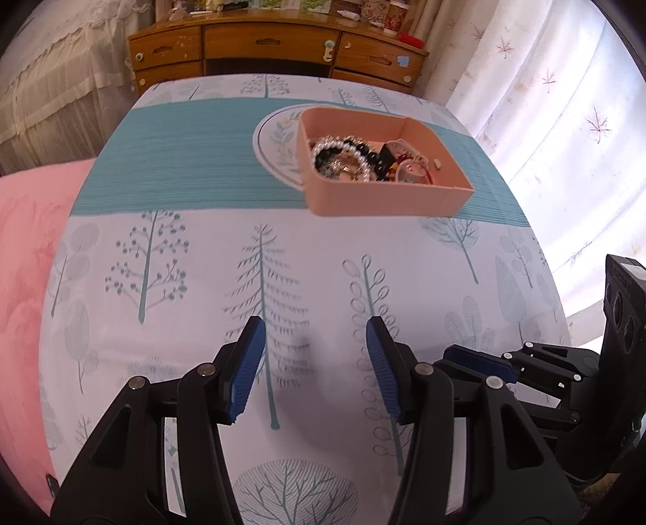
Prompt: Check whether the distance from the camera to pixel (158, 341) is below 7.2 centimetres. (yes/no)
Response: no

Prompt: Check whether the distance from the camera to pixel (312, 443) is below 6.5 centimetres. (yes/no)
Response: no

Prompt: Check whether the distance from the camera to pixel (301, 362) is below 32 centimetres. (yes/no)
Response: yes

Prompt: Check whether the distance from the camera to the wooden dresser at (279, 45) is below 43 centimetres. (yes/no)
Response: no

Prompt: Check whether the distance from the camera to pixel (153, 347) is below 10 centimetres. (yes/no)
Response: no

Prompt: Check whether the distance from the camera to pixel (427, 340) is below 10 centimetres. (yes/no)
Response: no

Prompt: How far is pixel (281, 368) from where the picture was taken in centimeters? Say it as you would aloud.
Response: seventeen centimetres

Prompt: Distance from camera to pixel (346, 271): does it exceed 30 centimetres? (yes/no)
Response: no

